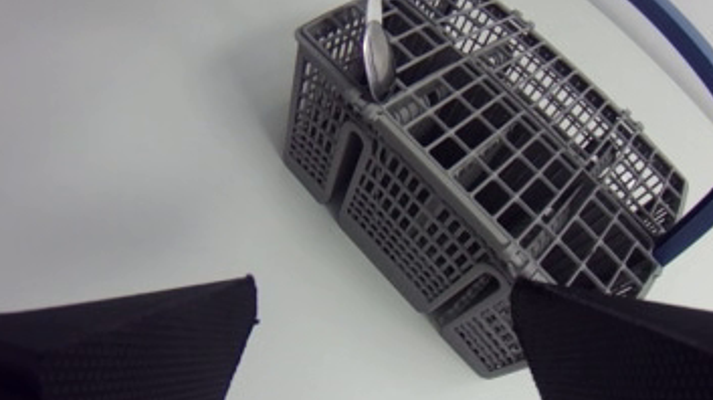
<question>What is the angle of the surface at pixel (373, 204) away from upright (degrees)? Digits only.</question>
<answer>1</answer>
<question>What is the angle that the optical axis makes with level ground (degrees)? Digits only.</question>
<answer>58</answer>
